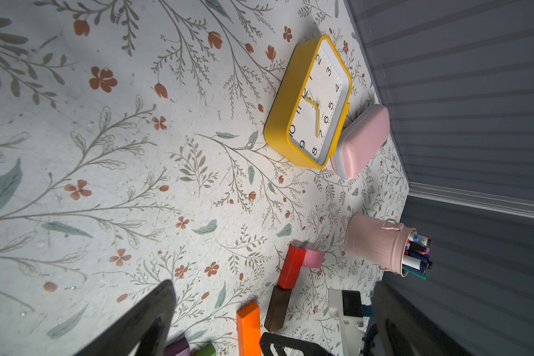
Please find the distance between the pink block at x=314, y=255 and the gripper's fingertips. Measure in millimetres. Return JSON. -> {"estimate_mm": 269}
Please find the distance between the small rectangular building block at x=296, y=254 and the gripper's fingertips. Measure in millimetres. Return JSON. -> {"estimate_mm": 227}
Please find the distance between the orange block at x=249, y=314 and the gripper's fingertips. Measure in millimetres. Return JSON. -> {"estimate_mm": 207}
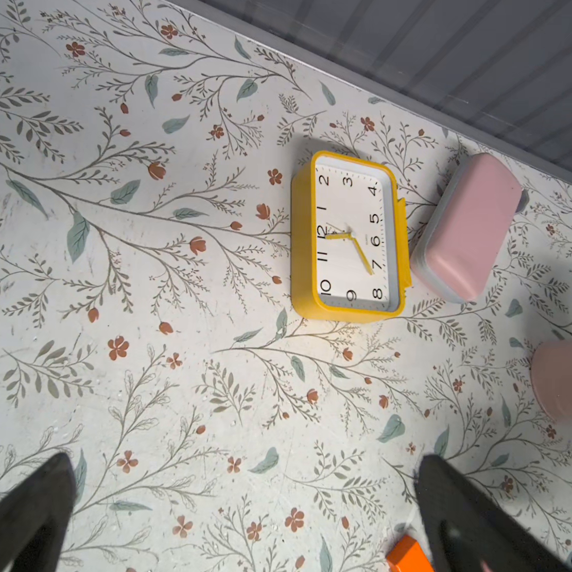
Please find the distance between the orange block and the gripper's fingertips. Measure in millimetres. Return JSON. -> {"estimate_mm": 297}
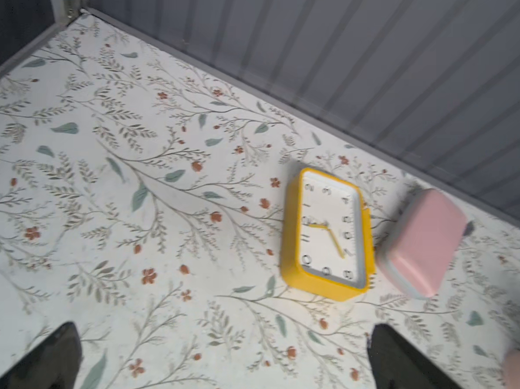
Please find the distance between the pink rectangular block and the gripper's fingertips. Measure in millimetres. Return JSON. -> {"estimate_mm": 398}
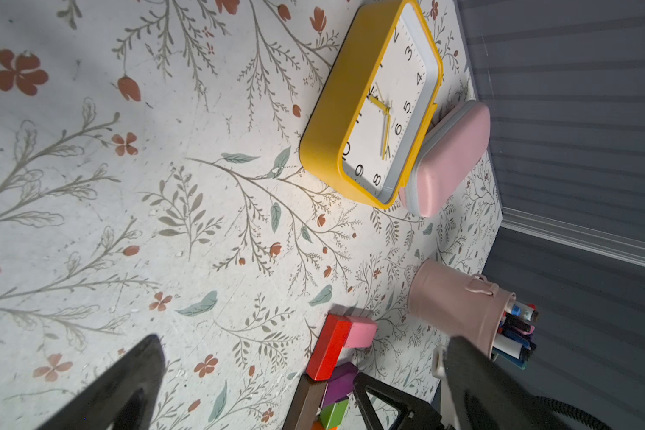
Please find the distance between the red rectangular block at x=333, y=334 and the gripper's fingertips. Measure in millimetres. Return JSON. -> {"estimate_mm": 215}
